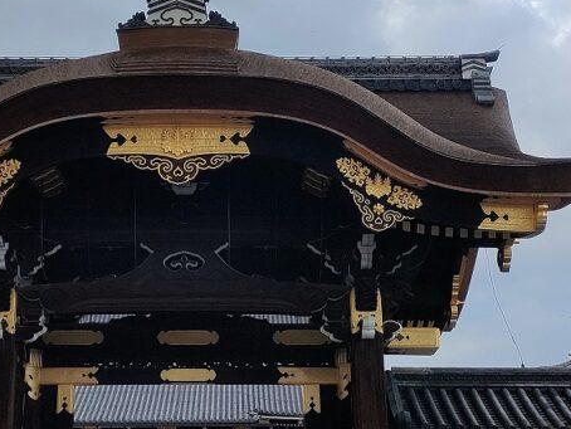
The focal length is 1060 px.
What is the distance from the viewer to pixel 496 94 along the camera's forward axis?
13.2m

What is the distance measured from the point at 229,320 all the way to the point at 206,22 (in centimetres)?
418

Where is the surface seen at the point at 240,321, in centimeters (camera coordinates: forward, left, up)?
(1370, 58, -138)

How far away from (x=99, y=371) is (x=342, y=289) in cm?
391

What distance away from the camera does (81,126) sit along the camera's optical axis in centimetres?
1112

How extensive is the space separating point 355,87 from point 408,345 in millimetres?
4242

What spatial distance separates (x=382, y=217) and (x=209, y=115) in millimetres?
2118

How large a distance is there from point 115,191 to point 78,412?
84.6 feet

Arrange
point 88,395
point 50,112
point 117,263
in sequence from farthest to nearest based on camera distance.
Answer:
point 88,395 > point 117,263 > point 50,112

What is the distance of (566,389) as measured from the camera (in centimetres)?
1527

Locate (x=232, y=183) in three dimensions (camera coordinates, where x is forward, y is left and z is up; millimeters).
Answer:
(12575, 638, 374)

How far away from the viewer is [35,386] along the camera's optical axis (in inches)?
533

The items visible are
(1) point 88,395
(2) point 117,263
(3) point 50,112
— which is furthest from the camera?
(1) point 88,395

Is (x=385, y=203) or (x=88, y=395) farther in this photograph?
(x=88, y=395)

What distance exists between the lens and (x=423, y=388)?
49.4 feet

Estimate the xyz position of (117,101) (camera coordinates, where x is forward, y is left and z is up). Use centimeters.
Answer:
(1085, 174, 117)

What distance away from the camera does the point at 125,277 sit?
11.6m

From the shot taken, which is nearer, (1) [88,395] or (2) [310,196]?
(2) [310,196]

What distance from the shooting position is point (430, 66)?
1391 cm

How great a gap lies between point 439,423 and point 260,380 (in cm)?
236

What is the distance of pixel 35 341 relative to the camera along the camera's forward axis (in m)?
13.2

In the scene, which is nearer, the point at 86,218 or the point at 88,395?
the point at 86,218

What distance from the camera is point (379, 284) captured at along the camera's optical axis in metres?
12.1
